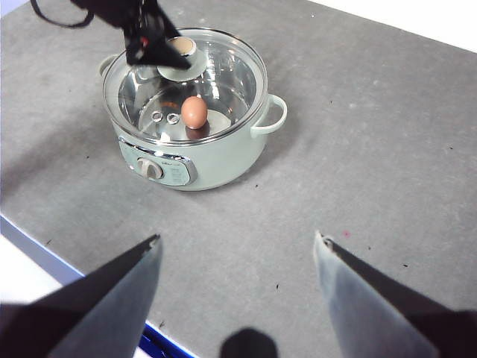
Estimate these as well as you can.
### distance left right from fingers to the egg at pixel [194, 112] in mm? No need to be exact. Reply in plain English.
Measured left/right from the fingertips, the egg at pixel [194, 112] sits 75 mm left.

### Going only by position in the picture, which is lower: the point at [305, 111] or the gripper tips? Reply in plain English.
In the picture, the gripper tips appear lower than the point at [305, 111].

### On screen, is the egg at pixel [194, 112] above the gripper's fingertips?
Yes.

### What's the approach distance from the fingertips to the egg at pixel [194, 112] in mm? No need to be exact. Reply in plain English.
Counting only the direction the gripper points, the egg at pixel [194, 112] is ahead of the jaw tips by 404 mm.

